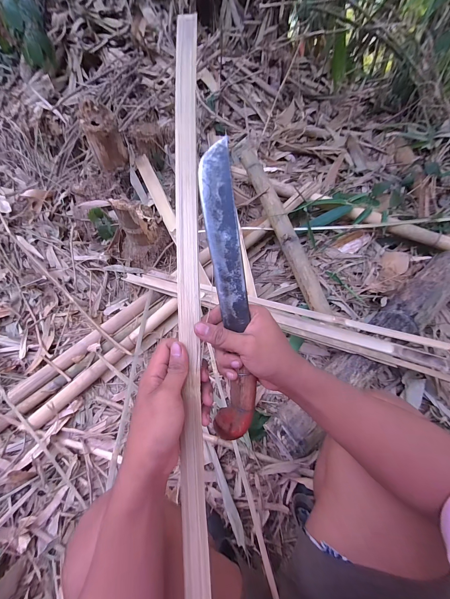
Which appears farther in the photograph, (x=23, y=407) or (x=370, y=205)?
(x=370, y=205)

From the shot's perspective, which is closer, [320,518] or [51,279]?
[320,518]

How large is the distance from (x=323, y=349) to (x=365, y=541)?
0.52 metres

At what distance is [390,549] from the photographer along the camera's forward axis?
29.3cm

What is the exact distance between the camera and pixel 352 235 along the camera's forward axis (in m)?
0.97

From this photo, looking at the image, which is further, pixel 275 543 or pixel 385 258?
pixel 385 258

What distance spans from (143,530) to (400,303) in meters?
0.81

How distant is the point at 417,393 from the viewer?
2.099 feet

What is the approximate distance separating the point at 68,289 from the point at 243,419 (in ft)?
3.03

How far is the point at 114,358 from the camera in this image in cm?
72.4

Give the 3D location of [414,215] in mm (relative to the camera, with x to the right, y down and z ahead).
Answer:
(717, -318, 932)

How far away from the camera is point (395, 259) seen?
2.908ft

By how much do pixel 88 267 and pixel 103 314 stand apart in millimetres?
227

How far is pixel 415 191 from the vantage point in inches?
38.72

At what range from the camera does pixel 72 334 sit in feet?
2.80

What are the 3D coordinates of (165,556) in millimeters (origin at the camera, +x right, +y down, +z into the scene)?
(-60, 258, 231)

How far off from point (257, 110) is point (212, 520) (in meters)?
1.54

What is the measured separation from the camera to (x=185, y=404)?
0.26 metres

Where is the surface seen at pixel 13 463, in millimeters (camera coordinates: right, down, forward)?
(-567, 439, 616)

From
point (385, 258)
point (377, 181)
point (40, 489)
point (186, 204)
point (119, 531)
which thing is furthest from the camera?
point (377, 181)

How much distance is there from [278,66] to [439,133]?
2.754 ft

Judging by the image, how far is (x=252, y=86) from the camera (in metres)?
1.16

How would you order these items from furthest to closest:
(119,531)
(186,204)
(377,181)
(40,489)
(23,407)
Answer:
(377,181), (23,407), (40,489), (186,204), (119,531)
